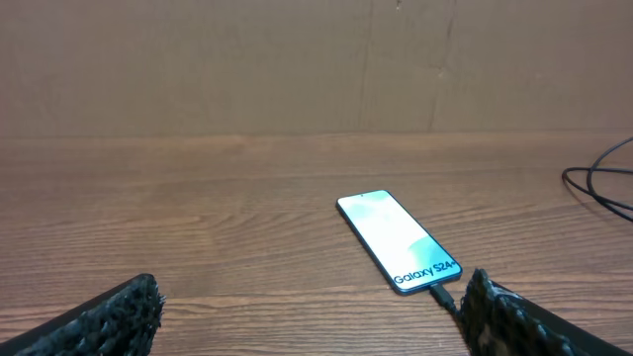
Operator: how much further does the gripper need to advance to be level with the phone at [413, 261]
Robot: About 18.2 centimeters
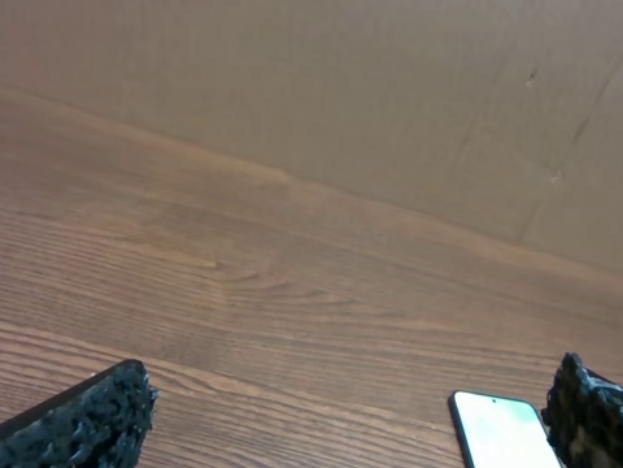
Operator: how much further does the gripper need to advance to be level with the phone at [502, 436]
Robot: About 14.5 centimeters
